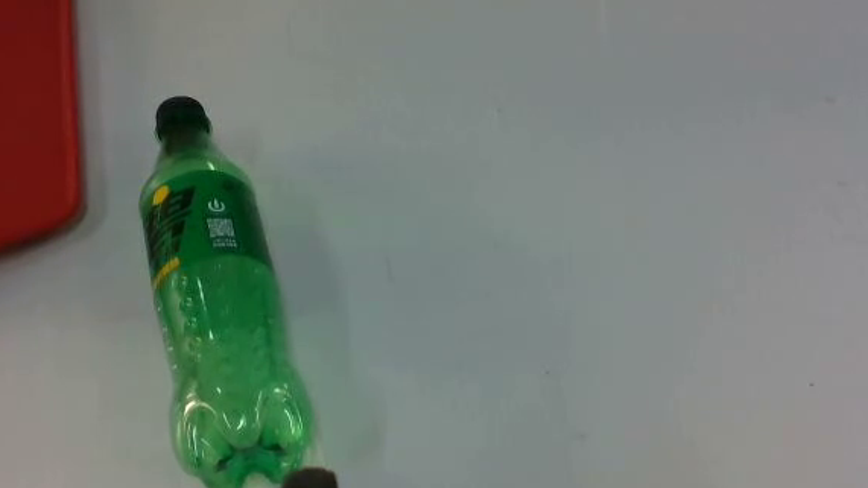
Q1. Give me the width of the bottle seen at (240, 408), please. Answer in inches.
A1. 2.3 in

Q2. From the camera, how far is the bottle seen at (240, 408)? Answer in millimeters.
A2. 399 mm

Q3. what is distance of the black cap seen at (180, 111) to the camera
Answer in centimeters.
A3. 53.2 cm

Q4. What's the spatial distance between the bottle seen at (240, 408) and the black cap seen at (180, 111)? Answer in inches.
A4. 8.2 in

